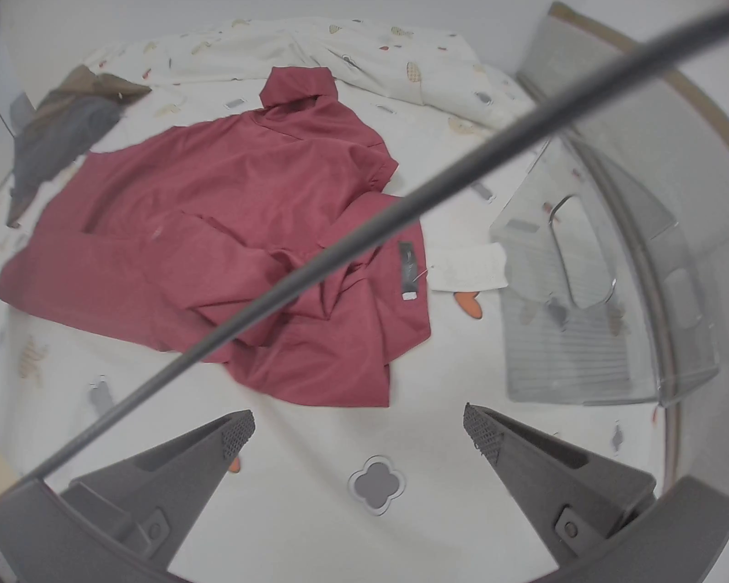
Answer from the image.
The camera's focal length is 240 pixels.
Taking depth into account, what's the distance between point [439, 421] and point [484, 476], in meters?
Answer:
0.075
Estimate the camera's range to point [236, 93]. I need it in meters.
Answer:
0.363
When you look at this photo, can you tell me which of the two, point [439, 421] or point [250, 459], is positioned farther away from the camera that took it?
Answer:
point [439, 421]
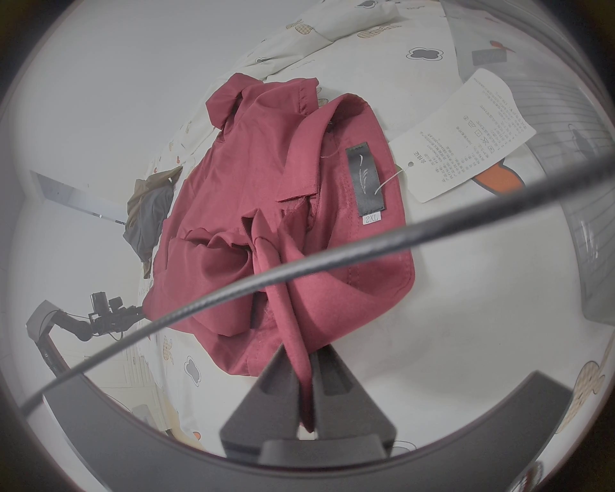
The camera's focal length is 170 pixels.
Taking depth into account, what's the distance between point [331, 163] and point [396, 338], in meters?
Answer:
0.119
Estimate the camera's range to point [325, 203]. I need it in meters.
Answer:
0.108
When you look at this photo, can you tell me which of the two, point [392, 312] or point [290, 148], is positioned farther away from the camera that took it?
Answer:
point [290, 148]
